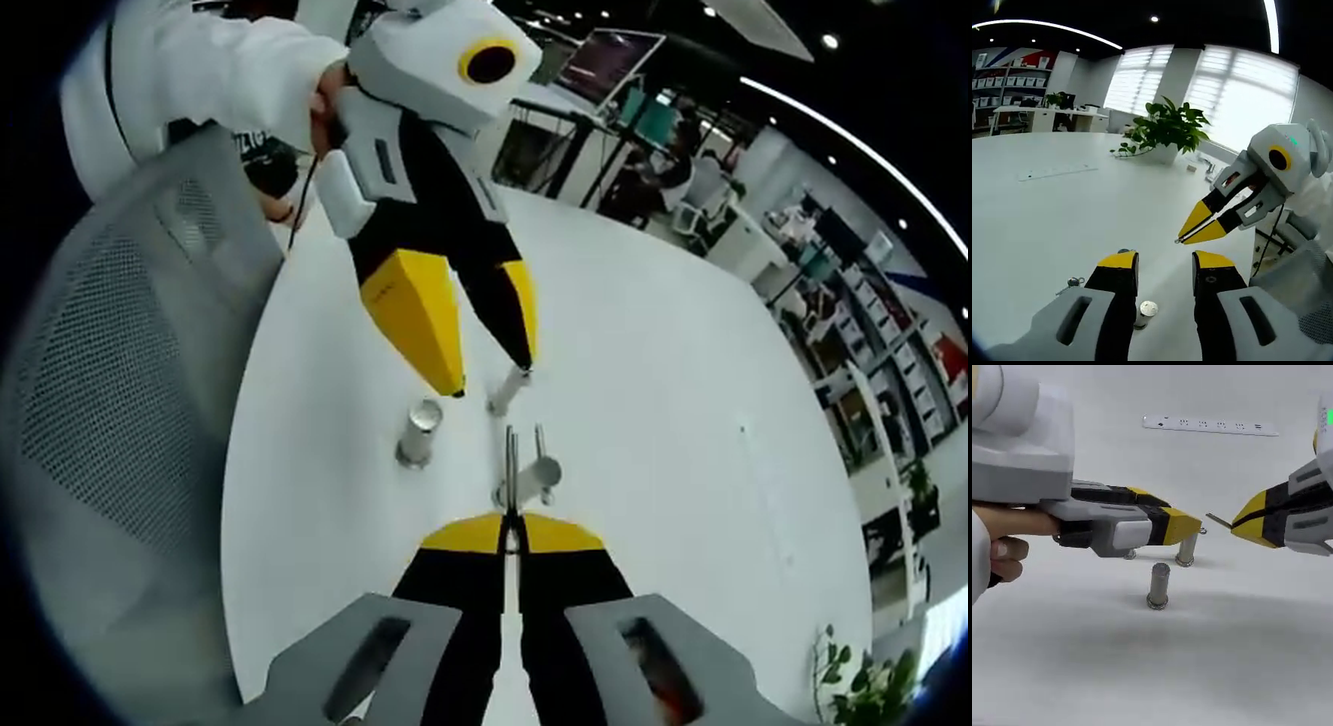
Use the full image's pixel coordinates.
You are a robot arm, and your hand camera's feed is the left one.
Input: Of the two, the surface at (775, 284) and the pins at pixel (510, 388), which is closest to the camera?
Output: Pretty sure it's the pins at pixel (510, 388).
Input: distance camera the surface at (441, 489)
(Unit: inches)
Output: 8.8 inches.
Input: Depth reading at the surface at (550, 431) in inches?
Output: Approximately 11.0 inches.
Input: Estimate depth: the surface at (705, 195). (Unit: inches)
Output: Approximately 89.8 inches.
